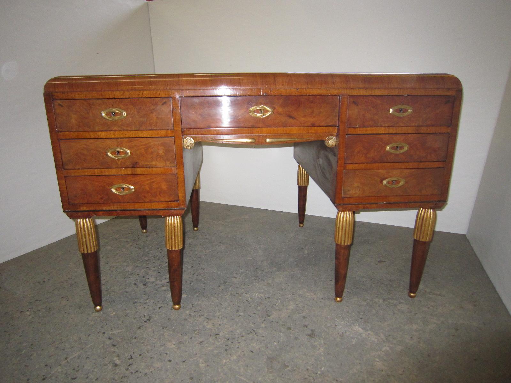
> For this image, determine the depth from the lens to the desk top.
around 1.50m
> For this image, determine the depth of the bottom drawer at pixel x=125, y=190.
around 1.59m
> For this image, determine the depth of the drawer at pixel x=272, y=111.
around 1.54m
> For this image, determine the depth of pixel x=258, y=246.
around 2.27m
